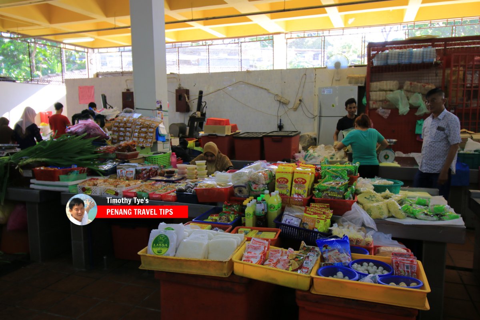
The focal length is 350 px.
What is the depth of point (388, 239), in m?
2.744
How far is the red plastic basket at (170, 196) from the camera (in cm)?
353.7
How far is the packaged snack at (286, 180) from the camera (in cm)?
309.8
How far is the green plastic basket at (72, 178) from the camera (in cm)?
407.4
